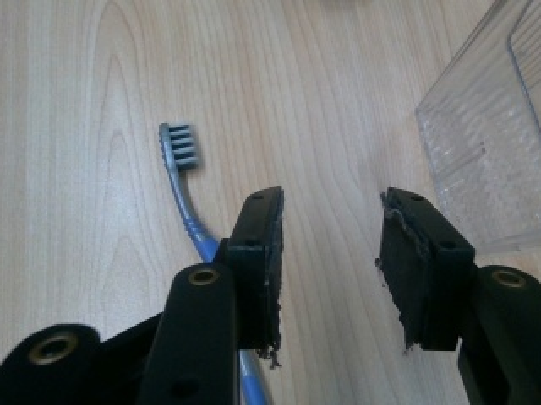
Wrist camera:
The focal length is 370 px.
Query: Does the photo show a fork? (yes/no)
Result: no
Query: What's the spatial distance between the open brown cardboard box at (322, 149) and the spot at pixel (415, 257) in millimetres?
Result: There isn't an open brown cardboard box in this view.
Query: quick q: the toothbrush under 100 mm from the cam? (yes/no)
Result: no
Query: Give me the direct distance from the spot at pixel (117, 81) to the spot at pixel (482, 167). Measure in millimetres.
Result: ~203 mm
